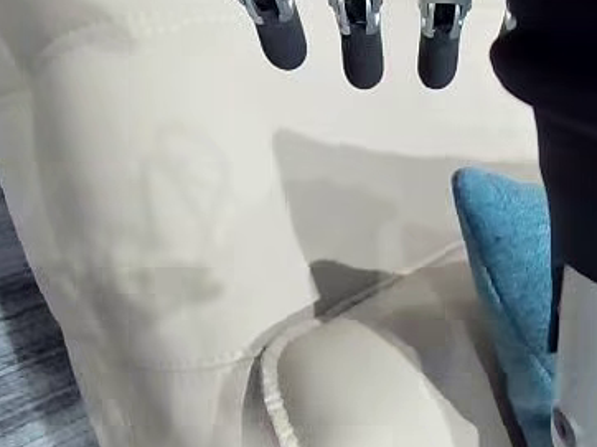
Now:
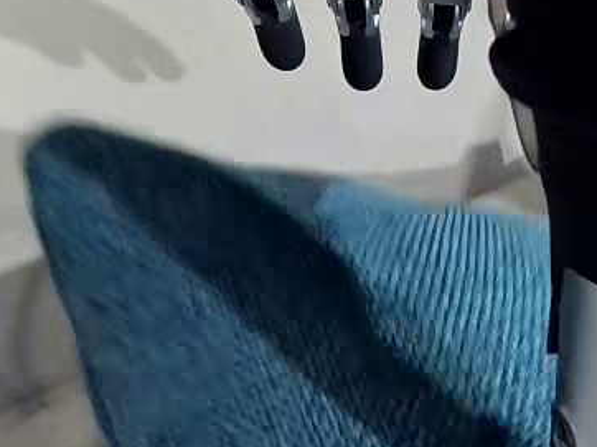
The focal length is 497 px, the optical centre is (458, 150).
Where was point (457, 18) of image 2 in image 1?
on the gripper
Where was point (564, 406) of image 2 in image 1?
on the gripper
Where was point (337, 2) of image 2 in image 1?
on the gripper
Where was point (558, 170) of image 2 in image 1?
on the gripper
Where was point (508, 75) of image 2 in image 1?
on the gripper
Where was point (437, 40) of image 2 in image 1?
on the gripper
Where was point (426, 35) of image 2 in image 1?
on the gripper
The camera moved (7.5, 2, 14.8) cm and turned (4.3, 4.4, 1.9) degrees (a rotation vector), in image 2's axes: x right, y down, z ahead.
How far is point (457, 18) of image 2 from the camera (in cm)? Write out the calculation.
In image 1: it moves with the camera, so can't triangulate
Estimated depth ≈ 16.5 cm
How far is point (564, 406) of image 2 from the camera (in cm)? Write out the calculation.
In image 1: it moves with the camera, so can't triangulate
Estimated depth ≈ 8.2 cm
